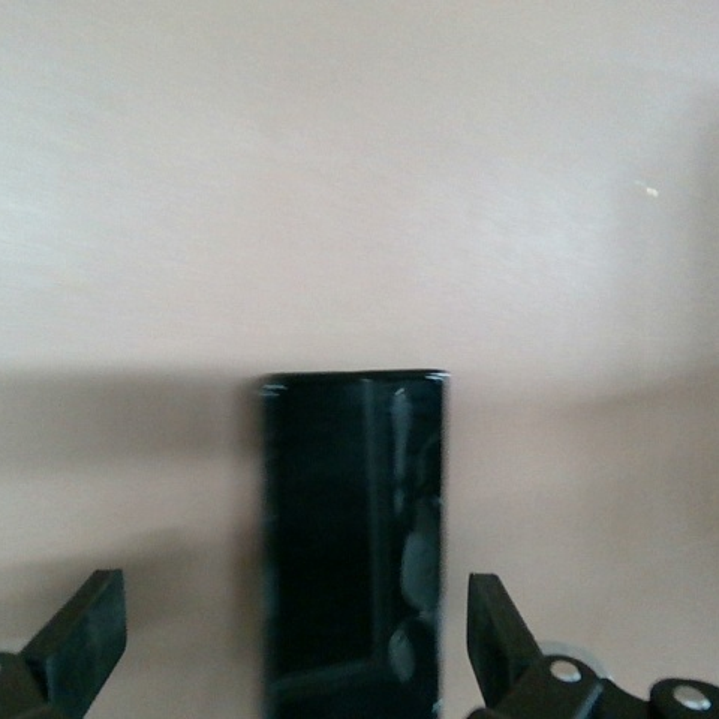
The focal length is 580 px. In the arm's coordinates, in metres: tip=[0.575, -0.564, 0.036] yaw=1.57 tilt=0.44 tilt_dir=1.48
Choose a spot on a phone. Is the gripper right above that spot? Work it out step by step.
Phone: at (352, 539)
Where the gripper would land: (268, 549)
Error right in the picture ≈ 0.029 m
Error up in the picture ≈ -0.001 m
Picture right, in the arm's axes = (cos(yaw), sin(yaw)) = (cos(1.57), sin(1.57)) = (0.001, 1.000)
Picture up, in the arm's axes = (-sin(yaw), cos(yaw)) = (-1.000, 0.001)
Move = error right × picture right + error up × picture up = 0.029 × (0.001, 1.000) + (-0.001) × (-1.000, 0.001) = (0.001, 0.029) m
Target = tip + move = (0.575, -0.564) + (0.001, 0.029) = (0.576, -0.535) m
Distance to move = √(0.001² + 0.029²) = 0.029 m
Lined up (within 0.02 m)? 0.029 ≥ 0.02, so no
